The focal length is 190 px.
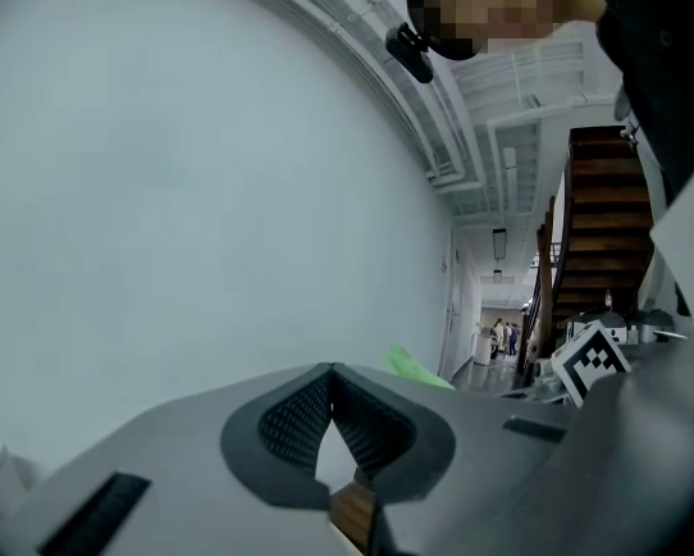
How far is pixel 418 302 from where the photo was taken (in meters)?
1.487

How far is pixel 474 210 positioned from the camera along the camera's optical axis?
2.479m

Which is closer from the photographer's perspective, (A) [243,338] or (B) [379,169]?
(A) [243,338]

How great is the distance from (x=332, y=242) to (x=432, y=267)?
1290mm

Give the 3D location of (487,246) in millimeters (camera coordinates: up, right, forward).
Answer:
(585, 2731, 3342)

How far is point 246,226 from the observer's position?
0.512 metres

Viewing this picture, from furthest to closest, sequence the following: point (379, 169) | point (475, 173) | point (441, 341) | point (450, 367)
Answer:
point (450, 367) > point (441, 341) > point (475, 173) > point (379, 169)

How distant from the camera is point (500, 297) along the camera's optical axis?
464.7 centimetres

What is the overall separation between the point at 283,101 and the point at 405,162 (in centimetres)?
110.0

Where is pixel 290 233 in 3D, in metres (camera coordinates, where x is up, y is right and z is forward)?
(0.151, -0.193, 0.627)

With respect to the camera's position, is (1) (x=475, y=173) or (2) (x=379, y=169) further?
(1) (x=475, y=173)

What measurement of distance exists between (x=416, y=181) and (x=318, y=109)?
1.115 m

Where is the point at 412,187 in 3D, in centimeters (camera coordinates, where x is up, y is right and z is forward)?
(73.1, 54.9, 146.2)

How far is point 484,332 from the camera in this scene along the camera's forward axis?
15.932ft

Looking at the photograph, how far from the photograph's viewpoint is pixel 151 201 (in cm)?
31.2

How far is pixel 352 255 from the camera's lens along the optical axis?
879 mm

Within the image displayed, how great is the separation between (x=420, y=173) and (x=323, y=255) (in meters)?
1.491

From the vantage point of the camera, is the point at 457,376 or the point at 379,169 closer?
the point at 379,169

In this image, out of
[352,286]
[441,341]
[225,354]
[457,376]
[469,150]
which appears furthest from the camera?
[457,376]

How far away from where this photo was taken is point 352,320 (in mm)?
880

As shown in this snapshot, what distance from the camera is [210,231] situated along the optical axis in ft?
1.422

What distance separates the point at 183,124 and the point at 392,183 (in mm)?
1159

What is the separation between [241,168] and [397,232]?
97.7 centimetres
